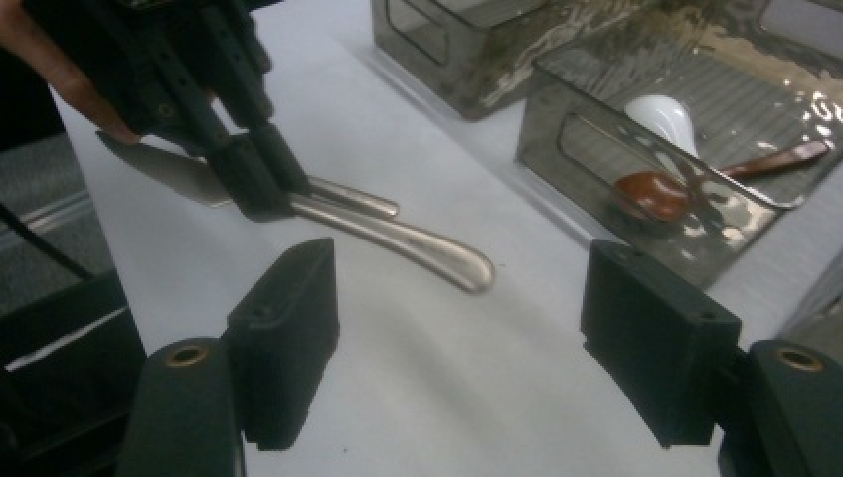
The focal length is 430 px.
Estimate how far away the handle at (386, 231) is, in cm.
20.5
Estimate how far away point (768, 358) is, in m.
0.063
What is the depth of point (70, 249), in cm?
107.8
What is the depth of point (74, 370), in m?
0.277
